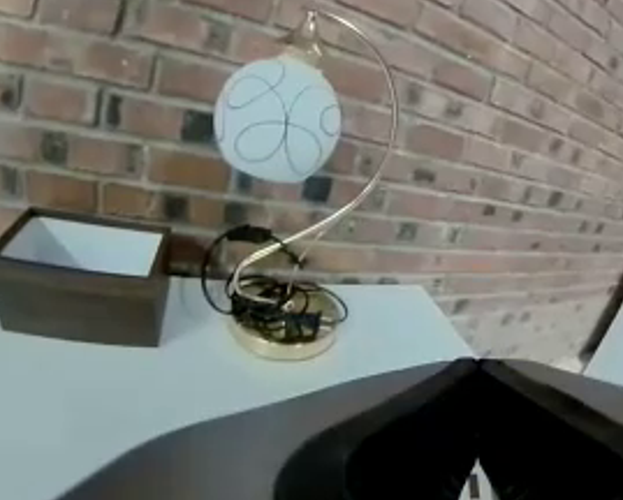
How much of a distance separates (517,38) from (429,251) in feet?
1.415

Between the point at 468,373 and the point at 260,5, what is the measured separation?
474mm

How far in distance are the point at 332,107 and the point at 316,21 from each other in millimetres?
170

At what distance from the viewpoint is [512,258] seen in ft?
2.336

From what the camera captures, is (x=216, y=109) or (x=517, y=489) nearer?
(x=517, y=489)

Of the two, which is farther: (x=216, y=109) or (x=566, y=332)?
(x=566, y=332)

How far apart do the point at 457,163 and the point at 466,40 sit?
214mm

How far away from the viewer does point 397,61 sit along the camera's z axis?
0.459m

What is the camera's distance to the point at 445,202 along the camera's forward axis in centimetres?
59.9

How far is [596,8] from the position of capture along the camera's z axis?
419 mm

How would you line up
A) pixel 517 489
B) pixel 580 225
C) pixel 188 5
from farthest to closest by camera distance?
1. pixel 580 225
2. pixel 188 5
3. pixel 517 489

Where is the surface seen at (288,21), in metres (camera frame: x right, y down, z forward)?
(-0.051, -0.287, 0.420)

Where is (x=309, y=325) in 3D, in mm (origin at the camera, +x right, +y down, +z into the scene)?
(-5, 96, 478)

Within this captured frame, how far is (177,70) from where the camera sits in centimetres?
43.6

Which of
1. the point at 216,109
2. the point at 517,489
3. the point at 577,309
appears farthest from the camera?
the point at 577,309

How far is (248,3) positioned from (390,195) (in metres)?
0.352

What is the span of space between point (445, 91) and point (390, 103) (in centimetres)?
9.7

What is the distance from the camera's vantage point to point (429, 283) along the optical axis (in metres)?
0.692

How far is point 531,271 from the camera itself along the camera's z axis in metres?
0.753

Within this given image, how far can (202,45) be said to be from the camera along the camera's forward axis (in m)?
0.424

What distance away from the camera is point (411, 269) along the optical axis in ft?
2.172

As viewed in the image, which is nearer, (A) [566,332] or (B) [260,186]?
(B) [260,186]

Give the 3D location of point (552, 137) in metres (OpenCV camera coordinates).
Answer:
(0.471, -0.225, 0.565)
